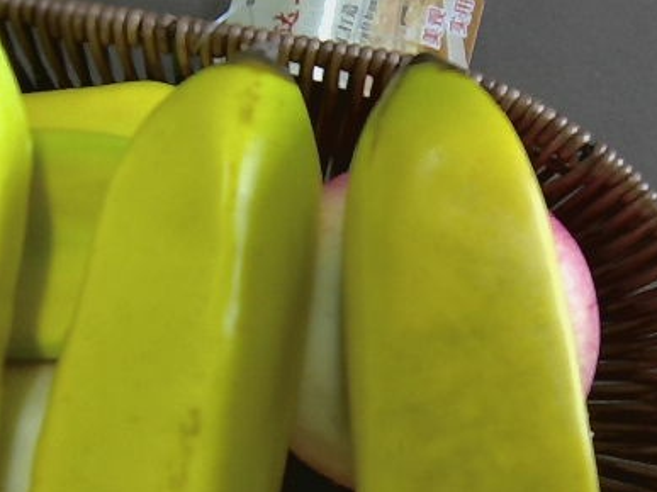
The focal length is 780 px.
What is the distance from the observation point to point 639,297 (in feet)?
0.641

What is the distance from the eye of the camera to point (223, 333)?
12.8cm

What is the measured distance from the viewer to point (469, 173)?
11.8cm

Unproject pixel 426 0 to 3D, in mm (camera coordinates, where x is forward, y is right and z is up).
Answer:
(233, 29, 72)

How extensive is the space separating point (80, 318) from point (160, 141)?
3.3 centimetres

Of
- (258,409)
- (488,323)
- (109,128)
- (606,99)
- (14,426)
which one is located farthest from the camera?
(606,99)

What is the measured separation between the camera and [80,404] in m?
0.132

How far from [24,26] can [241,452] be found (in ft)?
0.422

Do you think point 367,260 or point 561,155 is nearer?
point 367,260

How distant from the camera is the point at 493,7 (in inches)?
9.29

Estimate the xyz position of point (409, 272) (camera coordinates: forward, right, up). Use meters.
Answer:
(0.116, 0.012, -0.004)

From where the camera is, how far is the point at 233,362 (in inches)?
5.05

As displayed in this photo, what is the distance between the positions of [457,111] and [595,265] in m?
0.093

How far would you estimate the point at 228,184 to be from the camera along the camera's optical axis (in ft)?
0.443

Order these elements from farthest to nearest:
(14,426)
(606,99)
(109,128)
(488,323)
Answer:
(606,99) > (109,128) > (14,426) > (488,323)

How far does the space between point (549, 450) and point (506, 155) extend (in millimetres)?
46

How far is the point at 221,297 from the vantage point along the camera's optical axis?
0.423ft

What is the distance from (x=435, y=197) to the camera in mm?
118

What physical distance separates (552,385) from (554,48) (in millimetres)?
152

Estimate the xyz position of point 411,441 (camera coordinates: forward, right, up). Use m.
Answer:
(0.111, 0.012, -0.028)

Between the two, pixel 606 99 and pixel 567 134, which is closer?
pixel 567 134

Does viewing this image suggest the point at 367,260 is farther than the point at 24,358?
No

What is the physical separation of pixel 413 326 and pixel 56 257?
87 mm
